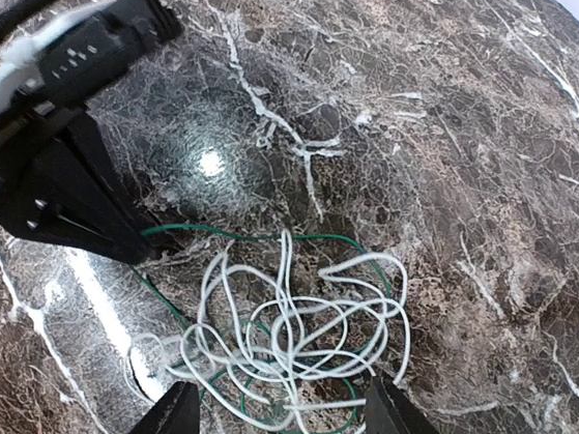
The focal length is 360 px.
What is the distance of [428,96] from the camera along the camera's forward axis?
0.24 m

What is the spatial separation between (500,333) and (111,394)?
0.24 metres

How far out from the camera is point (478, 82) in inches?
9.47

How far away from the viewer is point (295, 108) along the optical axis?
0.24 meters

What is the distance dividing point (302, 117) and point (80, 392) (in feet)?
0.78

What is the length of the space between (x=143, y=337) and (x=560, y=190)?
1.002 feet

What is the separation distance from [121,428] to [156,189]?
0.516 feet

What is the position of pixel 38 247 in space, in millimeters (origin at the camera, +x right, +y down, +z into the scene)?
(-182, 22, 213)

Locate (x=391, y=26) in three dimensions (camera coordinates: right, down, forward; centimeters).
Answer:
(8.5, -15.9, 25.9)

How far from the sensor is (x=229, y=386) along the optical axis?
184mm

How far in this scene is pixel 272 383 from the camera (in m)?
0.18

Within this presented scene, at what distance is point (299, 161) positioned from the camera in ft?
0.73

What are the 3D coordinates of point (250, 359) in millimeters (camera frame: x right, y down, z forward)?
(-22, 81, 189)

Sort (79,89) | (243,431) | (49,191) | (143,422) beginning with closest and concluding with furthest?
(143,422), (79,89), (49,191), (243,431)

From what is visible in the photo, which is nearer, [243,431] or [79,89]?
[79,89]

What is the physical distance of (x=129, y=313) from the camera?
198mm

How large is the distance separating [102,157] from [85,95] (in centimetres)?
5.8

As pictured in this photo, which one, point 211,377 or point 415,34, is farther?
point 415,34

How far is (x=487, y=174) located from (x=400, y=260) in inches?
3.54

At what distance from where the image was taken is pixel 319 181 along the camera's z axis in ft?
0.72

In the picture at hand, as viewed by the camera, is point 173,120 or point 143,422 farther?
point 173,120

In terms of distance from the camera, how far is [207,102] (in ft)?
0.79

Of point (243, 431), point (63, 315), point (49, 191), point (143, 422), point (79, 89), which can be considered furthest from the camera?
point (63, 315)
